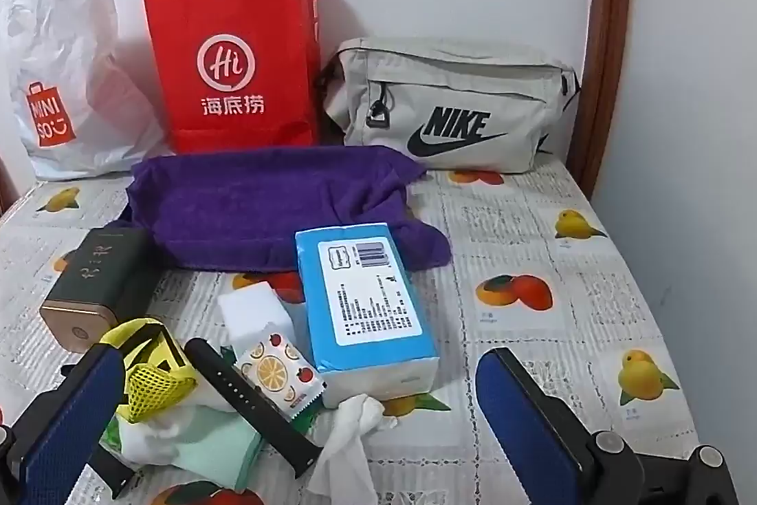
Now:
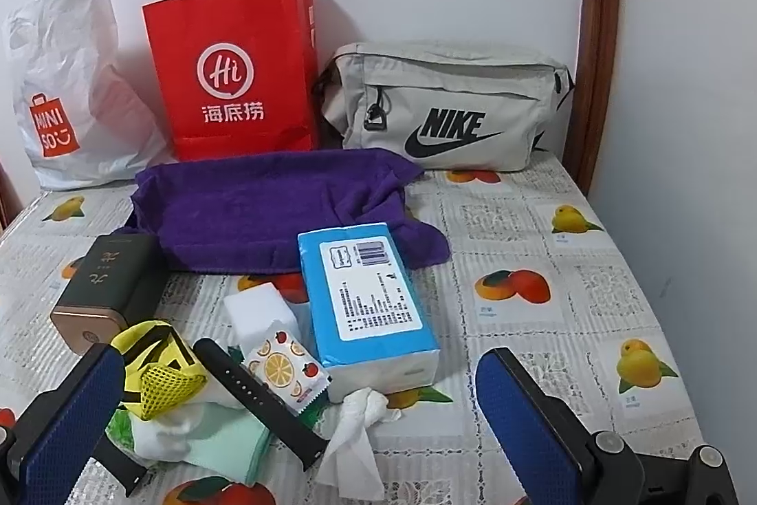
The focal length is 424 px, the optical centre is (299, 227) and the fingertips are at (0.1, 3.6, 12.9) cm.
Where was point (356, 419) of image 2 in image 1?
[351, 426]
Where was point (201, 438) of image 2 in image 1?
[190, 442]
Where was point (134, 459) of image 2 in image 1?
[122, 462]
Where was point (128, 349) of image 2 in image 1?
[119, 347]
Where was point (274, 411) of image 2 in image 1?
[266, 416]
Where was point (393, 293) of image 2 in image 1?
[393, 297]
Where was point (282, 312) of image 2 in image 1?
[277, 314]
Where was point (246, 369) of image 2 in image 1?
[238, 371]
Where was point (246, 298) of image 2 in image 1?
[240, 297]
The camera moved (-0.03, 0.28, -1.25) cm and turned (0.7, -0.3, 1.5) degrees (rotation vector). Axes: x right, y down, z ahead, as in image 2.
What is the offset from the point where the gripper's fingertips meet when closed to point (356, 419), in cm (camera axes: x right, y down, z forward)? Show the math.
Same point in image 1: (351, 426)
Lens distortion: too large to triangulate
Depth by eye ≈ 28.5 cm
Right of the camera ≈ 4.2 cm
Down from the camera ≈ 13.9 cm
Offset = (right, down, depth) - fingertips = (4.2, 13.9, 28.5) - (0.1, 3.6, 12.9) = (4.1, 10.3, 15.6) cm
Between the fingers? no
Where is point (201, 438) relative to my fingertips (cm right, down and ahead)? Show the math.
Same point in image 1: (190, 442)
Lens distortion: too large to triangulate
Depth by eye ≈ 28.1 cm
Right of the camera ≈ -7.3 cm
Down from the camera ≈ 15.6 cm
Offset = (right, down, depth) - fingertips = (-7.3, 15.6, 28.1) - (0.1, 3.6, 12.9) = (-7.4, 12.0, 15.2) cm
Between the fingers? no
